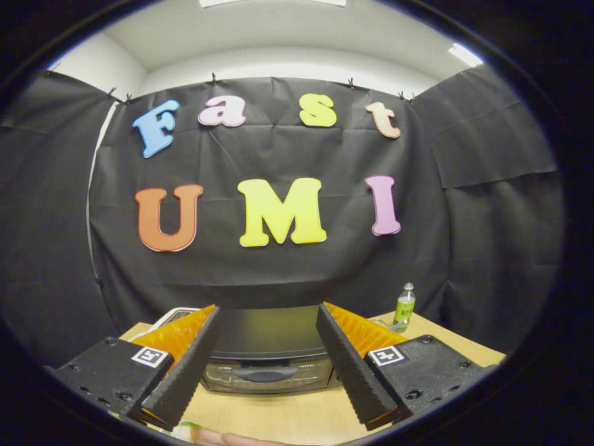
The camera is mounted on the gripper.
distance the black cloth at column 272, row 272 to the toaster oven at column 269, row 359 ... 44.4 cm
farther from camera (the small green bottle at column 404, row 306 vs the black cloth at column 272, row 272) ... the black cloth
range to the toaster oven at column 269, row 359 ... 24.3 cm
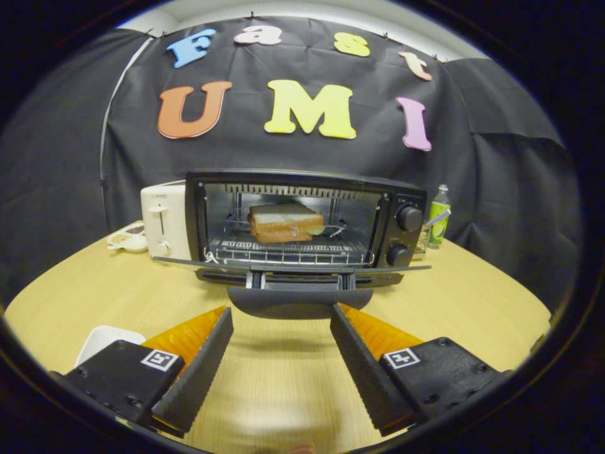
distance the door handle at column 300, row 301 to the spot at column 142, row 134 ... 80.0 cm
farther from camera (the door handle at column 300, row 301 vs the spot at column 115, row 192) ... the spot at column 115, row 192
range to the spot at column 198, row 361 ... 6.8 cm
